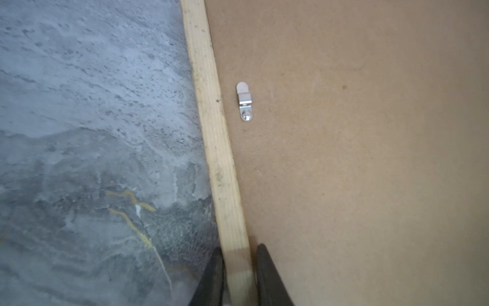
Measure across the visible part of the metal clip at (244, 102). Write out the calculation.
Physical size ≈ 2.4 cm
Edge pixels: (242, 81), (247, 121)
Size in the image = sqrt((247 - 242)^2 + (121 - 81)^2) = 40 px
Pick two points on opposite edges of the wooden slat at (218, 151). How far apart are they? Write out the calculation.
Physical size ≈ 1.4 cm
Edge pixels: (205, 154), (231, 149)
Size in the image = sqrt((231 - 205)^2 + (154 - 149)^2) = 26 px
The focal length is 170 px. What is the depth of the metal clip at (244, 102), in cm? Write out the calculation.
Distance = focal length * physical size / size in the image = 170 * 2.4 / 40 = 10.2 cm
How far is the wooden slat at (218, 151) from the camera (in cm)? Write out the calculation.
Distance = focal length * physical size / size in the image = 170 * 1.4 / 26 = 9.2 cm
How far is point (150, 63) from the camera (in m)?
0.112
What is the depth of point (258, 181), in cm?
10.4
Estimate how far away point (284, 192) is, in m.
0.106
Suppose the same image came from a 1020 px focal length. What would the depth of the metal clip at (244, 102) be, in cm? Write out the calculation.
Distance = focal length * physical size / size in the image = 1020 * 2.4 / 40 = 61.2 cm
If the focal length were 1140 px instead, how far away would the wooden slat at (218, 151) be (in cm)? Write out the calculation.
Distance = focal length * physical size / size in the image = 1140 * 1.4 / 26 = 61.4 cm
